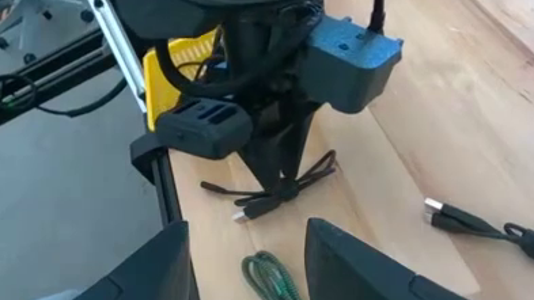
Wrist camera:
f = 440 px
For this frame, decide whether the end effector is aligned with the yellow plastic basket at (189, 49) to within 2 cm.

nope

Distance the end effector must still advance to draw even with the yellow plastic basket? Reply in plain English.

The forward distance from the fingertips along the tool axis to the yellow plastic basket is 39.4 cm.

